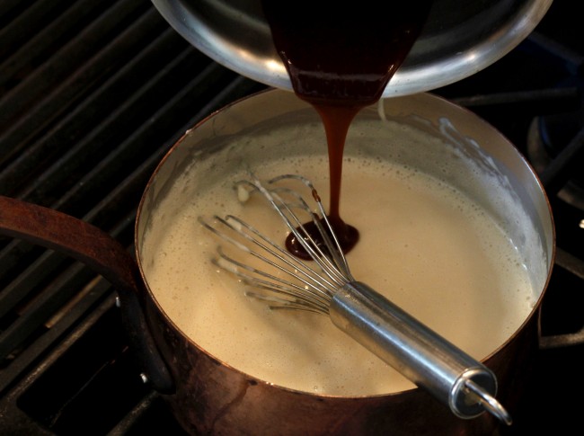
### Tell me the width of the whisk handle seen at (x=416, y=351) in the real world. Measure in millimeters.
It measures about 26 millimetres.

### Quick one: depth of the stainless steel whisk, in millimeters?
The camera is 653 millimetres from the stainless steel whisk.

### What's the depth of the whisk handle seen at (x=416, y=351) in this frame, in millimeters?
607 millimetres, roughly.

